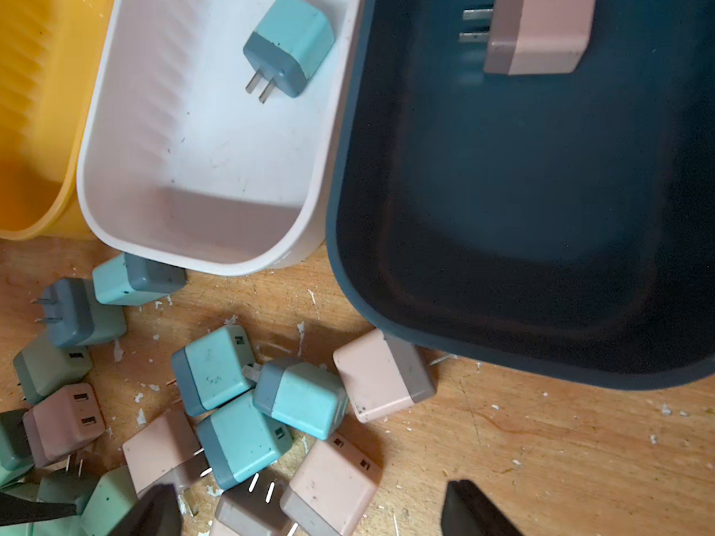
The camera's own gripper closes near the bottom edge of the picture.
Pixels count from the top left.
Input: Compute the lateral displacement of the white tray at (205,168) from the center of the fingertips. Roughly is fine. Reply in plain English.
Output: The lateral shift required before the jaws line up with the white tray at (205,168) is 8 cm to the left.
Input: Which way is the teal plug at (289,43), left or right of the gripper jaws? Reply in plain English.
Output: To bring the tool in line with the teal plug at (289,43), nudge it left.
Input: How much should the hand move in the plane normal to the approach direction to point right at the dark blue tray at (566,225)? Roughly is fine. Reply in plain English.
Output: To line the gripper up with the dark blue tray at (566,225) in its own frame, it should move 13 cm to the right and 2 cm up.
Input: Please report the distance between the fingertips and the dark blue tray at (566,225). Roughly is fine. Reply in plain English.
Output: From the fingertips, the distance to the dark blue tray at (566,225) comes to 19 cm.
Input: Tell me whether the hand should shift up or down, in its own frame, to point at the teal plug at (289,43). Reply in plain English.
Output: For pointing at the teal plug at (289,43), the required vertical shift in gripper coordinates is up.
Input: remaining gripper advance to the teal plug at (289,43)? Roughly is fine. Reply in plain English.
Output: Depth-wise, along the approach, the teal plug at (289,43) lies in front of the fingers by 22 cm.
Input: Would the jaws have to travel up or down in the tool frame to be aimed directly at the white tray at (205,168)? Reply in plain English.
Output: In the gripper's frame, the vertical direction toward the white tray at (205,168) is up.
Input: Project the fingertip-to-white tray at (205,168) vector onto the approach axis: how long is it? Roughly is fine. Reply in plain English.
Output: The along-axis distance from the fingertips to the white tray at (205,168) works out to 23 cm.
